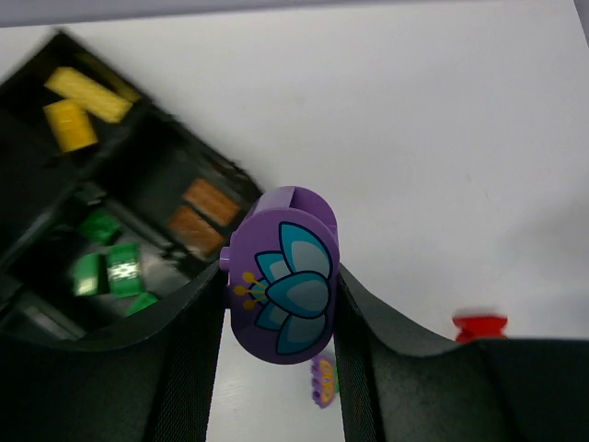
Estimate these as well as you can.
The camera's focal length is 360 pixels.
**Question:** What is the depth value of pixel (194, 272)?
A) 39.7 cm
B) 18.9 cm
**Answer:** A

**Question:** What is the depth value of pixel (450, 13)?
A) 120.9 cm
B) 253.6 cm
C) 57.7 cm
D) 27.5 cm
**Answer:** C

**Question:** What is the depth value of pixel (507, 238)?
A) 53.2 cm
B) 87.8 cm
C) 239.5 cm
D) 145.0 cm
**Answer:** A

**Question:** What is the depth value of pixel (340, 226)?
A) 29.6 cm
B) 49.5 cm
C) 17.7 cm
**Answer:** B

